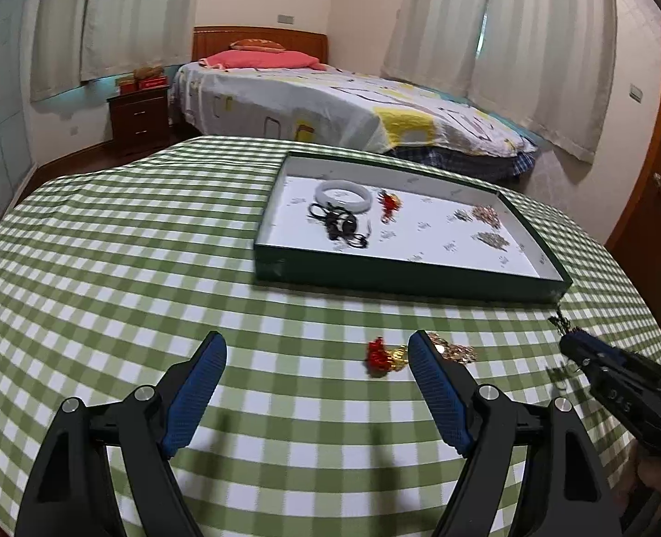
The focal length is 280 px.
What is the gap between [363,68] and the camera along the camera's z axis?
6.805 ft

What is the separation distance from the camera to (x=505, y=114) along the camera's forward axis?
1.299 meters

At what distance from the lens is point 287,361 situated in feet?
0.557

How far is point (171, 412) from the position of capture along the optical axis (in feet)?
0.207

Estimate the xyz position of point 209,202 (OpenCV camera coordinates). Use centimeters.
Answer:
(-13.6, -7.4, 29.3)

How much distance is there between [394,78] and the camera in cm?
180.7

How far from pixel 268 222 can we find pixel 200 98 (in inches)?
60.12

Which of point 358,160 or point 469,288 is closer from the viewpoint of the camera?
point 469,288

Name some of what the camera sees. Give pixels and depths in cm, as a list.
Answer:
- charm (380,357): 17.0 cm
- tray (387,283): 21.9 cm

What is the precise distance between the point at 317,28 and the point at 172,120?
1.689 meters

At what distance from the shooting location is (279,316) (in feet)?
0.641

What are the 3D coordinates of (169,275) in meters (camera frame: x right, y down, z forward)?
(-0.130, 0.007, 0.204)

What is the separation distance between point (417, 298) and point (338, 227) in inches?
3.99

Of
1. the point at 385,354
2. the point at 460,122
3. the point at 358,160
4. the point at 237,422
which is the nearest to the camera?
the point at 237,422

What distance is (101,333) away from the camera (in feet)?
0.493

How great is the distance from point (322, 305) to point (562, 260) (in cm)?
38.4

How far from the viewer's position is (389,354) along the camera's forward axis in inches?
7.04

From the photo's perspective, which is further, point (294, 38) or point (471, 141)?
point (294, 38)
